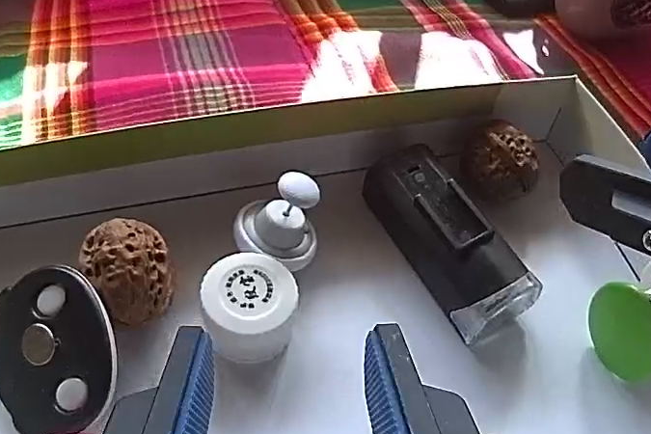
In a top-to-bottom list of what's in the photo, would the black oval disc be placed ahead of the white knobbed stopper?
Answer: No.
Which direction should the black oval disc be nudged, right or left, to bring it sideways toward the black rectangular block at (447, 242) in the picture?
Answer: Right.
Told to pick the object farther left in the photo, which should the robot choose: the white knobbed stopper or the walnut?
Answer: The walnut.
Which way would you flick the white knobbed stopper, left or right from the camera's view, to widen its gap to the black rectangular block at (447, 242)?
Answer: Left.
